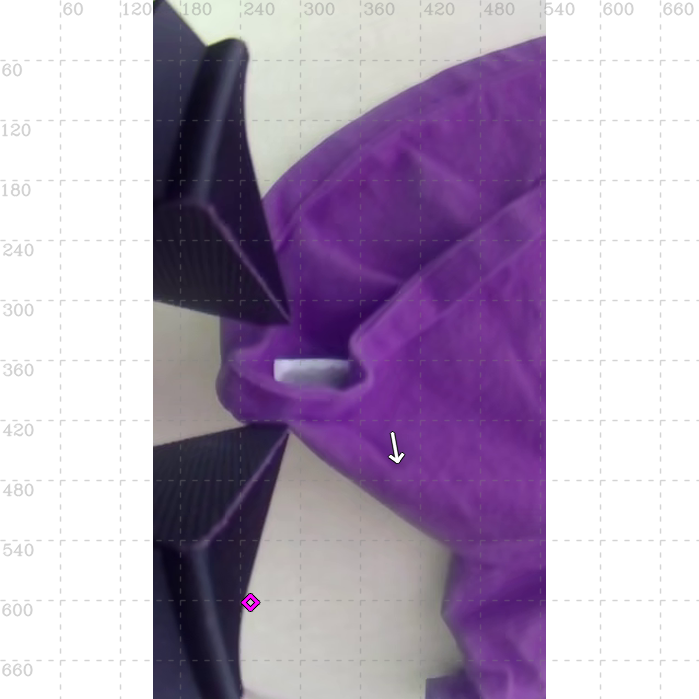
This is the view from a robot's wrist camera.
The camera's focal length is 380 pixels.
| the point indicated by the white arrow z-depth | 14 centimeters |
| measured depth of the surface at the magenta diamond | 19 centimeters |
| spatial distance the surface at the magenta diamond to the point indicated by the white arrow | 15 centimeters |
